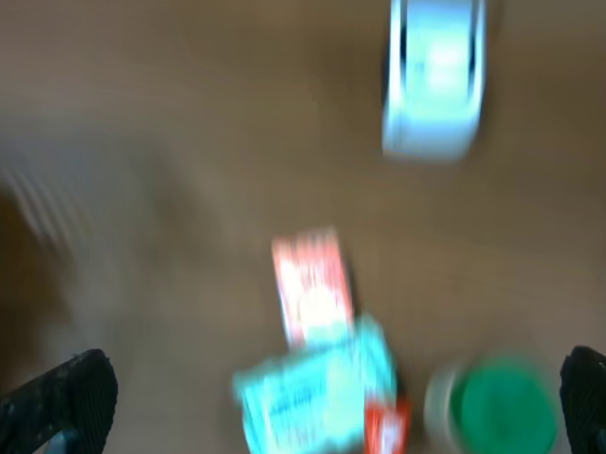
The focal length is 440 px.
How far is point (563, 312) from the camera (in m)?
0.384
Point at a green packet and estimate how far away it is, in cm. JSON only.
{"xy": [303, 394], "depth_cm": 31.0}
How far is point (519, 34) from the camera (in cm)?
50.2
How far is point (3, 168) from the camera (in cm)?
38.2
